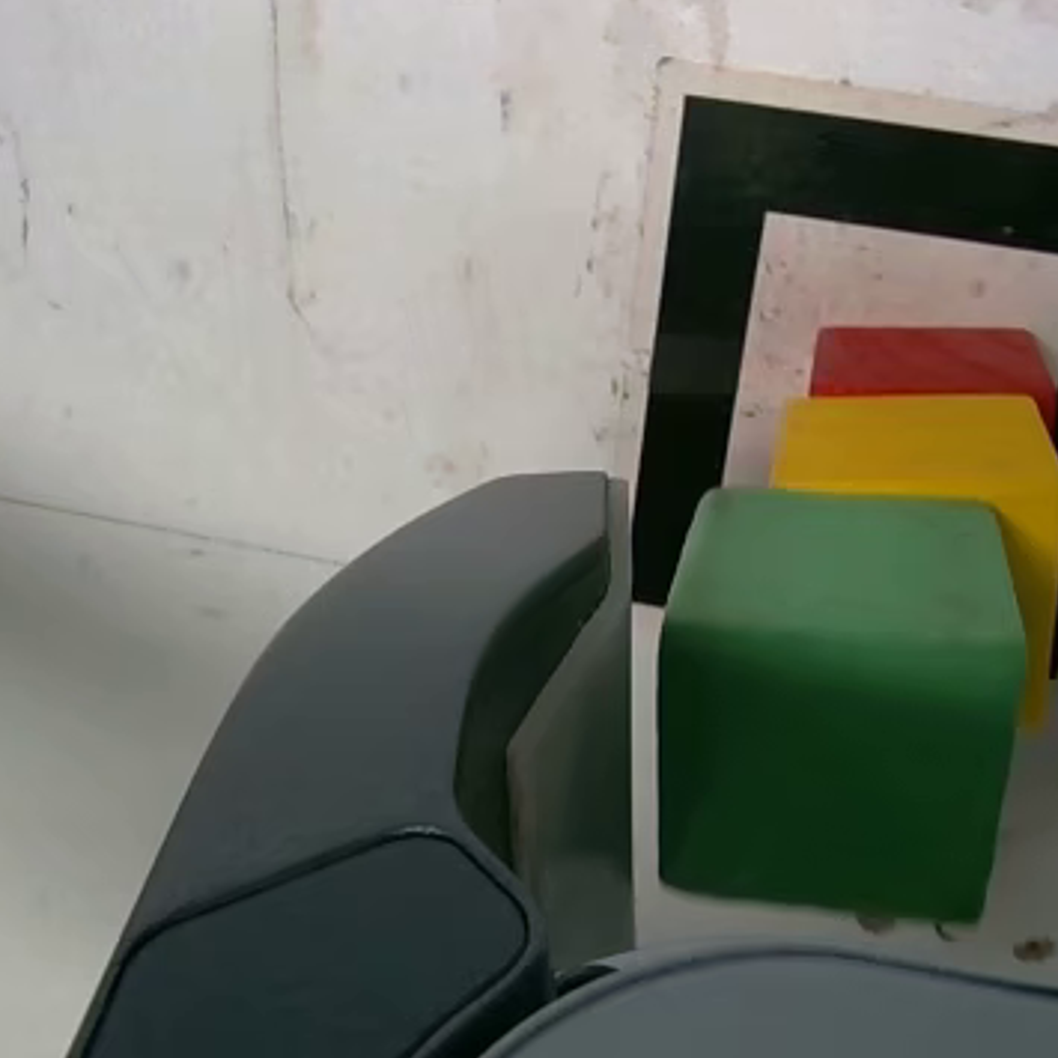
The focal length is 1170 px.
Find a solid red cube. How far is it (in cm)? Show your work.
Location: (856, 362)
Edge pixels: (818, 348), (1051, 380)
Apparent size = sqrt((1051 - 818)**2 + (380 - 348)**2) = 235 px
True size ~ 4.1 cm
Depth = focal length * true size / apparent size = 1170 * 4.1 / 235 = 20.4 cm
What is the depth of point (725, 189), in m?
0.219
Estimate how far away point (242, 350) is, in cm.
25.5
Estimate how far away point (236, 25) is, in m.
0.221
